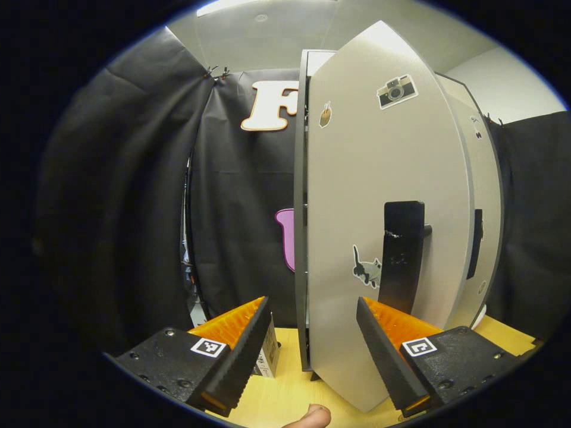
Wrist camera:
Compare the depth of pixel (332, 229) and pixel (298, 175). Which is farther?
Pixel (298, 175) sits farther back.
Compare the depth of pixel (185, 336) and pixel (329, 100). Which is farther?
Pixel (329, 100) sits farther back.
Compare the depth of pixel (311, 282) and pixel (344, 217). Which is farther?
Pixel (311, 282) sits farther back.
Give me the depth of pixel (332, 229). No need to be exact.
24 cm from the camera.
How long would a straight line from pixel (329, 100) to pixel (185, 336) be? No need to be exact.
approx 34 cm
